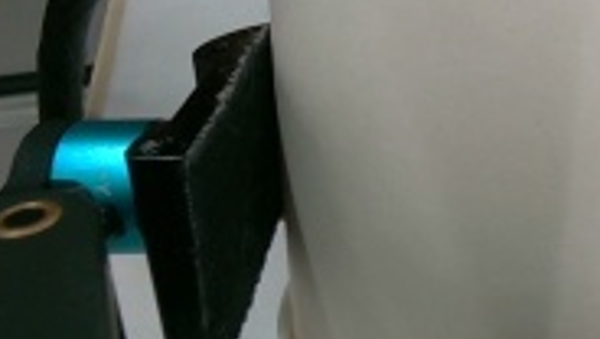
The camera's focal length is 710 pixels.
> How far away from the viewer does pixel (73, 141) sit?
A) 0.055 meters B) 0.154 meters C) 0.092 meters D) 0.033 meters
C) 0.092 meters
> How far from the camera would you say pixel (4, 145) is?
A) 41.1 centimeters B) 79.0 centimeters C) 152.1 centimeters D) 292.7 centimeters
C) 152.1 centimeters
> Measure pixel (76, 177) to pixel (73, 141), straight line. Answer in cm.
0.5 centimeters
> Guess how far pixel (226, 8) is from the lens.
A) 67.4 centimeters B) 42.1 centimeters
B) 42.1 centimeters
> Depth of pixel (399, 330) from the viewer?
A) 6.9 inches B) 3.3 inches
B) 3.3 inches
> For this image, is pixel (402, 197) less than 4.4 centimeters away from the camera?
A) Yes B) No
B) No
